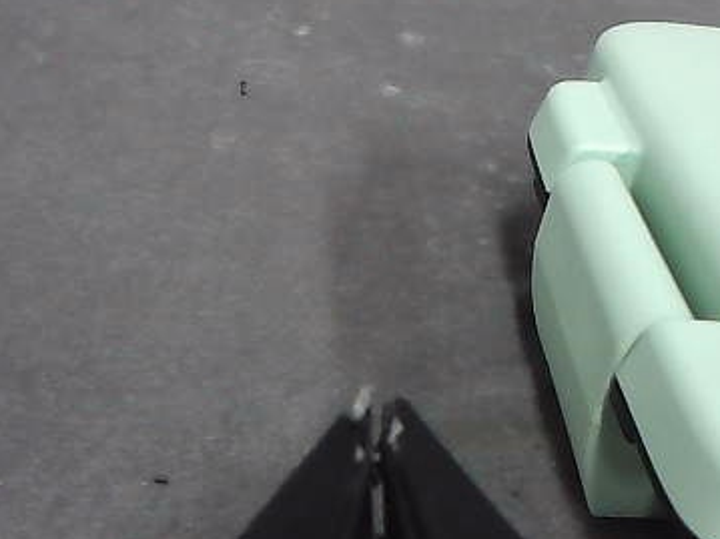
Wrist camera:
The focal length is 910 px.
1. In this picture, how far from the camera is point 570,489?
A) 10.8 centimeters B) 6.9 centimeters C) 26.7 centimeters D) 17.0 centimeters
C
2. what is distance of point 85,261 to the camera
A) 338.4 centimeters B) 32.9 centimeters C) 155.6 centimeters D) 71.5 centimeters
B
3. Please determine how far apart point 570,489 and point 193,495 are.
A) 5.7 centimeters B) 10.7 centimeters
B
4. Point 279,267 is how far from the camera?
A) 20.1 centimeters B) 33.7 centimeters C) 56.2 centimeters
B
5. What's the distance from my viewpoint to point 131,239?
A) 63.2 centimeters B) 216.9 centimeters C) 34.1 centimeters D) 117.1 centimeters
C
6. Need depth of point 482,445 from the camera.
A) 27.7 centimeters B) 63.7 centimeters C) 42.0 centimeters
A
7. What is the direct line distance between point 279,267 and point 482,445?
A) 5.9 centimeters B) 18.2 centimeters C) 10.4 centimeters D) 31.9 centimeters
C
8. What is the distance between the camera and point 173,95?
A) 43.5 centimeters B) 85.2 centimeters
A
